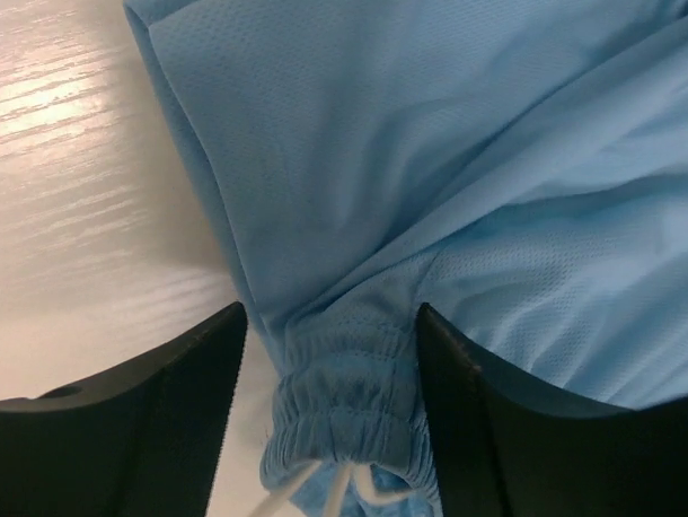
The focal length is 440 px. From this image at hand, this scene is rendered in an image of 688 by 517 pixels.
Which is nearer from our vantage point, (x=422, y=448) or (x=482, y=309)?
(x=422, y=448)

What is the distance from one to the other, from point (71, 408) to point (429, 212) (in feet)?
0.402

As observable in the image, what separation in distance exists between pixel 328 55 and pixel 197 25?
1.46 inches

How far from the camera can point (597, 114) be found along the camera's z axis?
0.486 feet

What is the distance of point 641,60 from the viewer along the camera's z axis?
0.490ft

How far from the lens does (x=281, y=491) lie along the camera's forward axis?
0.494 ft

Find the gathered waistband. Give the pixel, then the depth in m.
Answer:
[346, 403], 0.134 m

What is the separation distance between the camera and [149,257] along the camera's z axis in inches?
5.99

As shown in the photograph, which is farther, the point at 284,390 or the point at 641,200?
the point at 641,200

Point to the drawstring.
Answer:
(338, 492)

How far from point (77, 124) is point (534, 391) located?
0.137m

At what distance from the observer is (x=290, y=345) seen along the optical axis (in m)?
0.152

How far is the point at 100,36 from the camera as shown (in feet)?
0.393

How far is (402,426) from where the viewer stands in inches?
5.12

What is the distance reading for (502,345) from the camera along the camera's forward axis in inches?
6.47

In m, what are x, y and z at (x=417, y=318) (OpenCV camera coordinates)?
(0.024, 0.020, 0.144)

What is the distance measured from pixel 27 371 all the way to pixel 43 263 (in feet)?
0.151

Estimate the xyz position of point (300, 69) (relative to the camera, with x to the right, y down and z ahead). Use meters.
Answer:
(-0.013, -0.056, 0.131)
